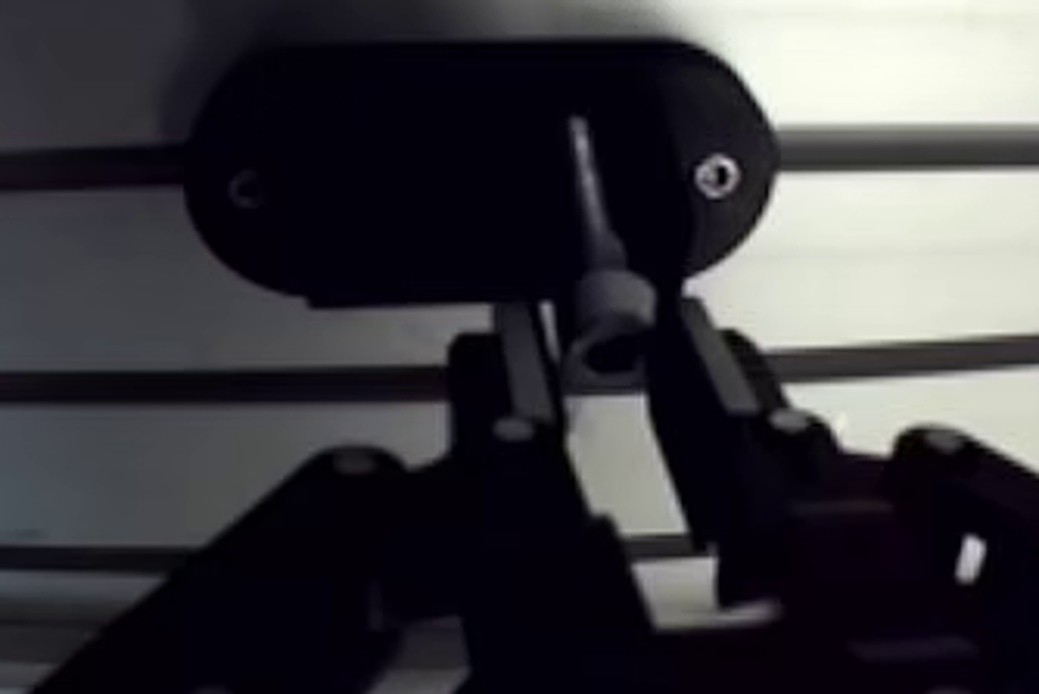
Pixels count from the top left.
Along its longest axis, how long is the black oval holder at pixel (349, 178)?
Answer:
4.1 inches end to end.
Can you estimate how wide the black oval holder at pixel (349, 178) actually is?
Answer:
My estimate is 1.8 inches.
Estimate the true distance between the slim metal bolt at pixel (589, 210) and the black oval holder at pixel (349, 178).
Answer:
My estimate is 1.7 inches.
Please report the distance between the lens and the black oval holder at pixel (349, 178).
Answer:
It's 8.0 inches away.
